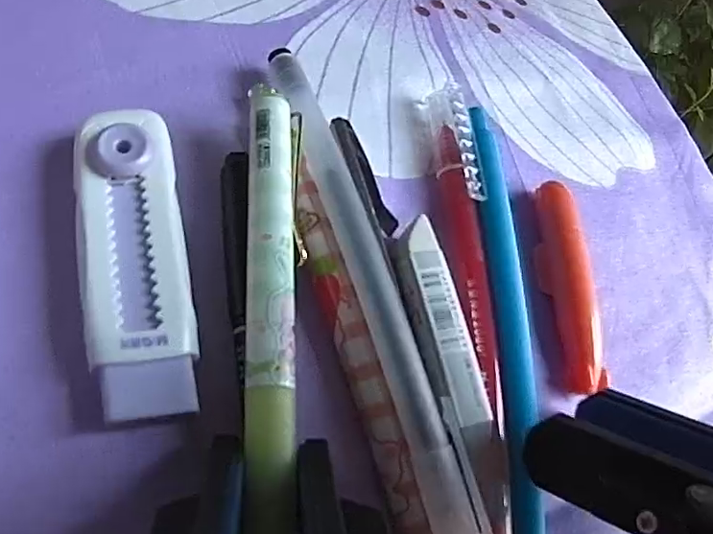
In the real scene, the black pen at <236, 219> and the white correction tape at <137, 267> are separated by 2.8 cm, point to point.
Measured point to point, the purple flowered cloth at <8, 86> and the green pen at <270, 296> are 10.3 cm apart.
The real width of the white correction tape is roughly 2.4 cm.
